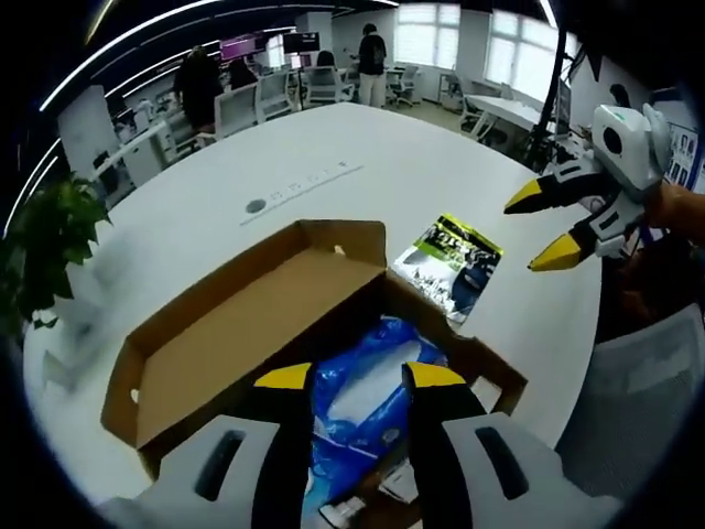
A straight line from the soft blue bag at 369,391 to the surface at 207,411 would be 12.6 cm long.
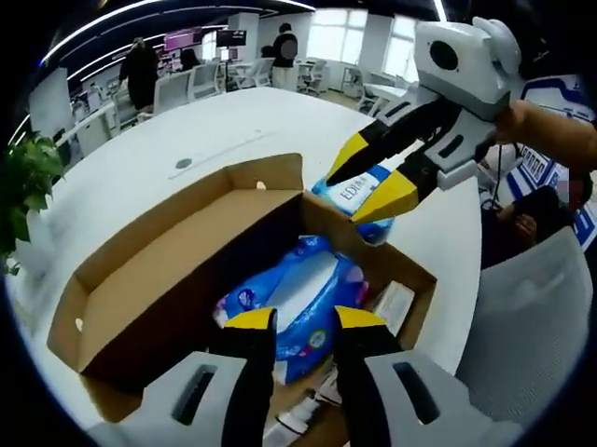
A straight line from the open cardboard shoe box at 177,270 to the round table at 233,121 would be 53.2 cm long.
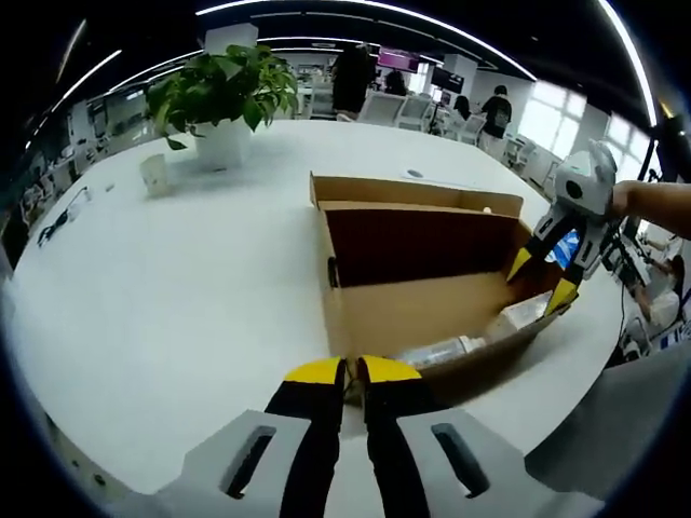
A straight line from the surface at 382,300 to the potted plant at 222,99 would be 44.6 cm long.
